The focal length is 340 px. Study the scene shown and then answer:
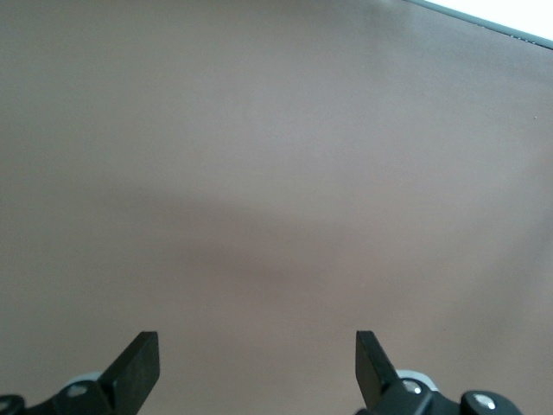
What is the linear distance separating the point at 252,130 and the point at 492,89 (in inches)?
15.23

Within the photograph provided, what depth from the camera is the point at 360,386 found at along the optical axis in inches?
5.59

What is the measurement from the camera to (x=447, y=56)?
0.52 metres

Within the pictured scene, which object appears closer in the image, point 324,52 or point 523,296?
point 324,52

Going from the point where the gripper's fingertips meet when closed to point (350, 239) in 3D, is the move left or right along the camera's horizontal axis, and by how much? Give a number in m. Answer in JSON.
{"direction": "right", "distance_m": 0.125}

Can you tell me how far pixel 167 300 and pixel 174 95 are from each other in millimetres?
314

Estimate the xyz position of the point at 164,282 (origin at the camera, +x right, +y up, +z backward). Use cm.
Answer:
(-18.0, -11.1, -52.3)

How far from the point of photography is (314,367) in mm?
563

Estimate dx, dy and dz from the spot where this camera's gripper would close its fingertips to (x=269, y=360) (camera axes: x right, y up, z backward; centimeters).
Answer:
(-0.6, -18.5, -39.1)

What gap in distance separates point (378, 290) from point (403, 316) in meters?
0.07

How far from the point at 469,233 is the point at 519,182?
118 millimetres

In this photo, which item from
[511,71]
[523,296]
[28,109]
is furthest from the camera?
[523,296]

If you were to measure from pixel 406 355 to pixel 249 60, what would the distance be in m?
0.55

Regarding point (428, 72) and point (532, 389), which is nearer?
point (428, 72)

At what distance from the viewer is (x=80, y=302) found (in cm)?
51.5

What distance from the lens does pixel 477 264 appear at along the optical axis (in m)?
0.56

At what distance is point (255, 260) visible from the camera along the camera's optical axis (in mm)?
531

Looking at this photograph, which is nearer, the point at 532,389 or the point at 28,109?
the point at 28,109

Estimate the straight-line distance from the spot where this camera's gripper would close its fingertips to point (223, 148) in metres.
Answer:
0.38

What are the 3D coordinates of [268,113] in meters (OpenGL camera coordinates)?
(-0.016, 0.146, -0.502)

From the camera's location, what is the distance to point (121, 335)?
0.53 metres

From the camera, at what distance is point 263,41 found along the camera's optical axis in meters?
0.49

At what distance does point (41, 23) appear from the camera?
1.514 feet

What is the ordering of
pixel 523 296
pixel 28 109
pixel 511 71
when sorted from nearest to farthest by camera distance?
pixel 28 109 → pixel 511 71 → pixel 523 296

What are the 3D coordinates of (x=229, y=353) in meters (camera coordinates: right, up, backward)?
(-0.082, -0.233, -0.547)

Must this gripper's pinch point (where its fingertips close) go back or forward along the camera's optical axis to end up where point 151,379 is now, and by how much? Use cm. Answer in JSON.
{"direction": "back", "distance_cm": 2.2}

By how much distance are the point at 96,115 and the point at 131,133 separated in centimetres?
5.5
